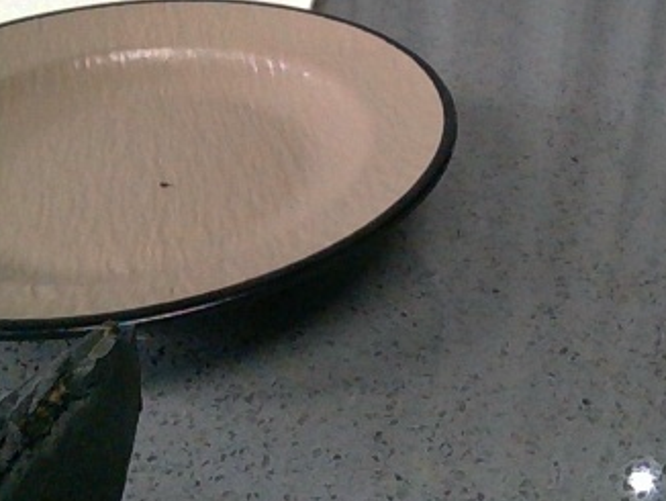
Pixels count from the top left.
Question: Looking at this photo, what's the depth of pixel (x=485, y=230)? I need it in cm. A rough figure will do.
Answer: 30

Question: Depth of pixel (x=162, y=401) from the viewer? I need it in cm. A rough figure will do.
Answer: 24

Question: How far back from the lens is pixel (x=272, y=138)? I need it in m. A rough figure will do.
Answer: 0.32

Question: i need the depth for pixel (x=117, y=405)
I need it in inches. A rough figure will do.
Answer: 4

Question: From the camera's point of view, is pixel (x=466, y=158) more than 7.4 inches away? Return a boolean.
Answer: True

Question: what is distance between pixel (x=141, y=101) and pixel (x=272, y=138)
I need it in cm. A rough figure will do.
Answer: 7

